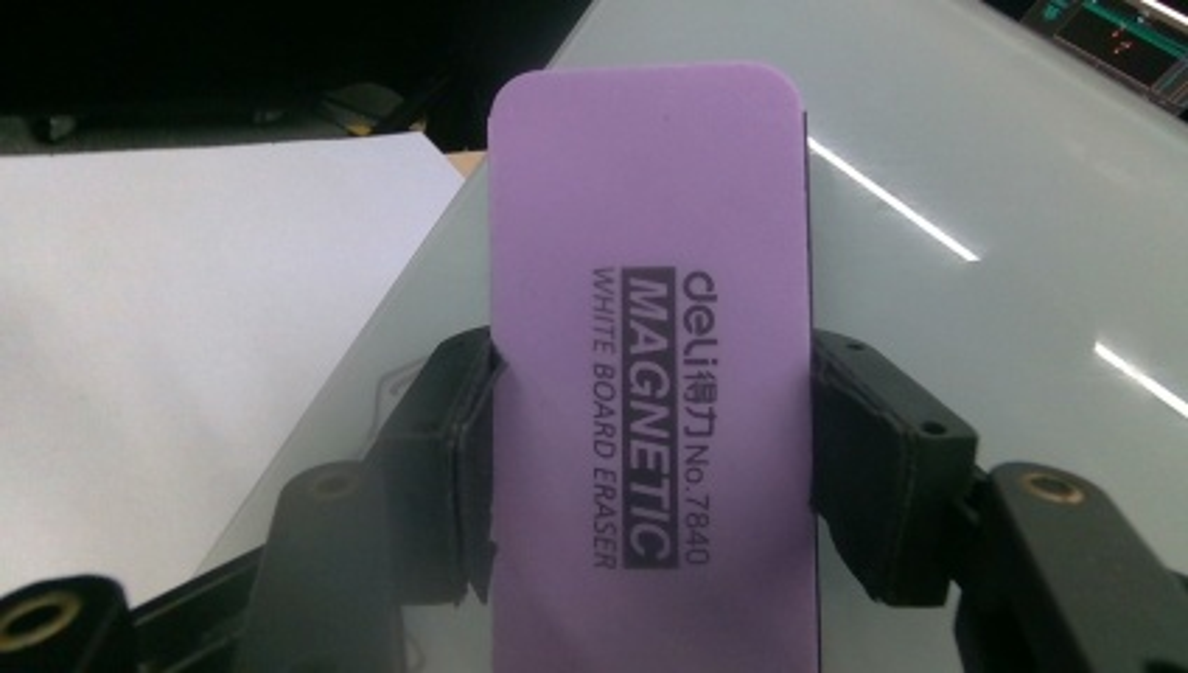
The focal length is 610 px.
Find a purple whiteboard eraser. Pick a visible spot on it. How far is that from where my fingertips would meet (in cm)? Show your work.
Where the fingertips would meet: pixel (640, 383), depth ≈ 11.2 cm
Purple whiteboard eraser: pixel (654, 581), depth ≈ 7.9 cm
Ahead = object depth - fingertip depth = 7.9 - 11.2 = -3.3 cm
Right of the fingertips ≈ -0.1 cm
Down from the fingertips ≈ 2.4 cm
Total distance = √(ahead² + right² + down²) = √((-3.3)² + (-0.1)² + 2.4²) = 4.1 cm
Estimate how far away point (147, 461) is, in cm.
25.9
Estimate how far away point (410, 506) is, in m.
0.067
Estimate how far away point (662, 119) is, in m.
0.084
